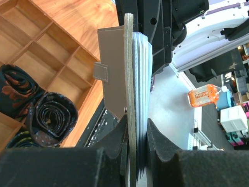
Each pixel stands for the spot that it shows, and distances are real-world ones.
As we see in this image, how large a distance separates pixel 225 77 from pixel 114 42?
17.542 ft

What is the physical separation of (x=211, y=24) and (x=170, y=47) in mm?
209

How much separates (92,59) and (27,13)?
0.619 ft

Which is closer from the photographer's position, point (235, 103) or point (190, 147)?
point (190, 147)

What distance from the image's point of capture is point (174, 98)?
83.5 centimetres

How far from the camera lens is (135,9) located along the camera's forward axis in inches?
7.92

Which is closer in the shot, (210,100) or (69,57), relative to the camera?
(69,57)

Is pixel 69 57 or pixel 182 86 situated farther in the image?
pixel 182 86

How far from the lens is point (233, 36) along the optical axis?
1.435 feet

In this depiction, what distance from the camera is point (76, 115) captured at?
0.370m

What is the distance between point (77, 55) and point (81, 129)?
0.689 feet

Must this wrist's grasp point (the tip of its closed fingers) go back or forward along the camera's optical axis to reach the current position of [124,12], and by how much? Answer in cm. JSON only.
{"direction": "forward", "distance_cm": 5.6}

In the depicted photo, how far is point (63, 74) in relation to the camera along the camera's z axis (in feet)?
1.466

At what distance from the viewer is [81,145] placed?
435mm

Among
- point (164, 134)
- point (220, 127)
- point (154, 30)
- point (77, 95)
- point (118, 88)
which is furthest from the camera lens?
point (220, 127)

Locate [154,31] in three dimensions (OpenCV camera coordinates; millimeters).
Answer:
(39, -79, 214)

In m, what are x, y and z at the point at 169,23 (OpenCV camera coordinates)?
(0.061, -0.095, 0.226)

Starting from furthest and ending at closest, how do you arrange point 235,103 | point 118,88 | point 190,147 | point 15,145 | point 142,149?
point 235,103 → point 190,147 → point 15,145 → point 118,88 → point 142,149

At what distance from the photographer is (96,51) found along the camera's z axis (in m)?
0.572

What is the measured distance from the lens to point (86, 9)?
0.602m

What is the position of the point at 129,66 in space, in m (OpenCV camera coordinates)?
(0.003, -0.016, 0.100)

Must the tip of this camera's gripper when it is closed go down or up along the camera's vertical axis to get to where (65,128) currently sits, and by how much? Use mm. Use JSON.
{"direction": "down", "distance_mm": 53}

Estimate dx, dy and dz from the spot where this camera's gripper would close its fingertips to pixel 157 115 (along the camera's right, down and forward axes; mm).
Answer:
(127, 73, 541)

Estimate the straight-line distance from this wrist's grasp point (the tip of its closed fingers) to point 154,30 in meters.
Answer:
0.110

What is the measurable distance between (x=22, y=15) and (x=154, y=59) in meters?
0.385

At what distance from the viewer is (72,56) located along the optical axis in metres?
0.458

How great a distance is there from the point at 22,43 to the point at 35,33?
5.3 cm
